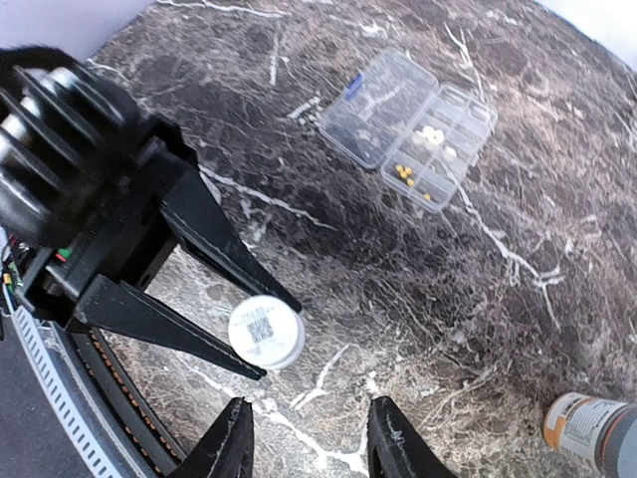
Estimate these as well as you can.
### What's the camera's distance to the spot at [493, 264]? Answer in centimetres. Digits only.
26.2

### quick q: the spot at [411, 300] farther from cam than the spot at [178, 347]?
Yes

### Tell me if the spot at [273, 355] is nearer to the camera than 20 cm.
Yes

